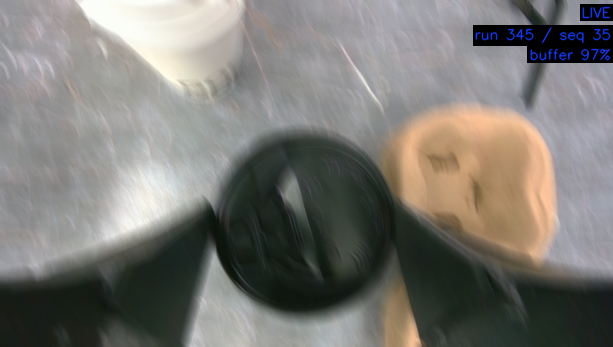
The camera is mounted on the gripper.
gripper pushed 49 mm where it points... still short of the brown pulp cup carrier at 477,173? Yep.
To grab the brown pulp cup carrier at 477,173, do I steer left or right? Hmm, right.
